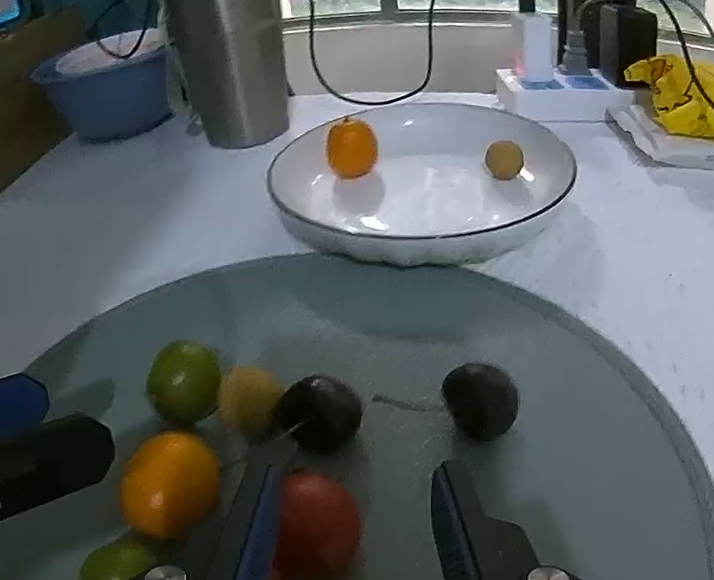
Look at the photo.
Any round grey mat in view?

yep

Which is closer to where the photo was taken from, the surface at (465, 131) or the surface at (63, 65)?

the surface at (465, 131)

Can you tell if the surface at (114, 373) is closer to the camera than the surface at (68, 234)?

yep

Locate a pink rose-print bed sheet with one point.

no pink rose-print bed sheet in this image

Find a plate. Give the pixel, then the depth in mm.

(425, 245), 246 millimeters

